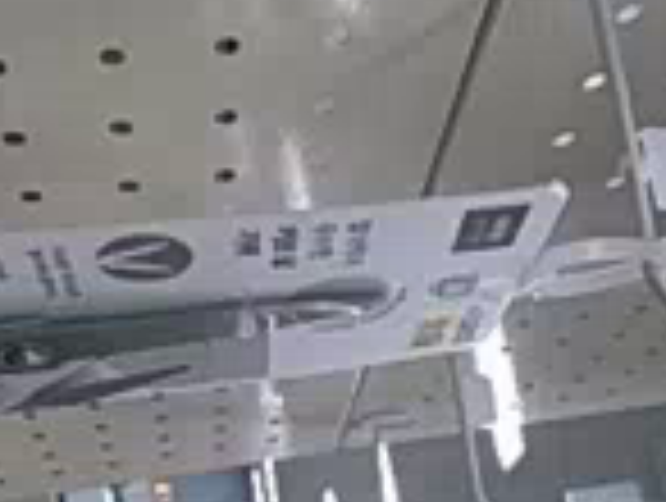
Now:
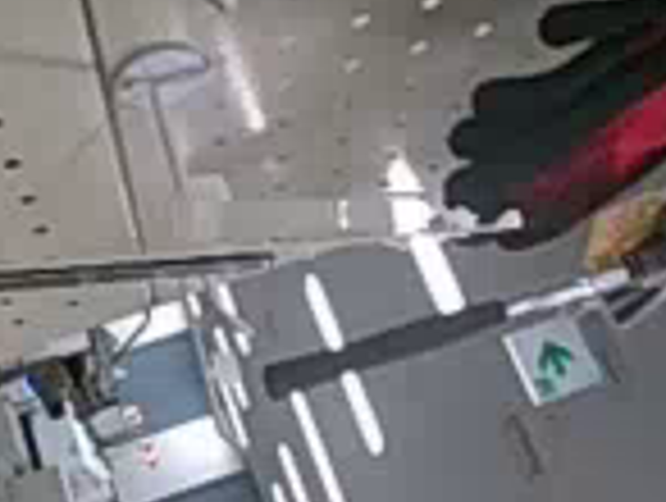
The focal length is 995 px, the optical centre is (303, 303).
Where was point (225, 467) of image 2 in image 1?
out of view
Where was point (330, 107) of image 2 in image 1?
[570, 315]
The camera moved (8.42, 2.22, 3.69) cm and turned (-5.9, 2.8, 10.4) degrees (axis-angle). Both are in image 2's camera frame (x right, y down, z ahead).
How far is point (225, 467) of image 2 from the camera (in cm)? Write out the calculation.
Same point in image 1: out of view, so can't triangulate
Depth by eye: about 800.8 cm
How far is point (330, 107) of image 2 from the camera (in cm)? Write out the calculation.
Same point in image 1: (570, 315)
Lens distortion: small
Without the rotation = (570, 315) rotated by (5.9, -2.8, -10.4) degrees = (509, 169)
Shift in x = 509 - 330 = 179 px
Pixels from centre = 509 - 303 = 206 px
Depth = (focal length * move right - pixels from centre * move ahead) / shift = (995 * 8.42 - 206 * 3.69) / 179 = (8377.9 - 760.14) / 179 = 7617.76 / 179 = 42.6 cm
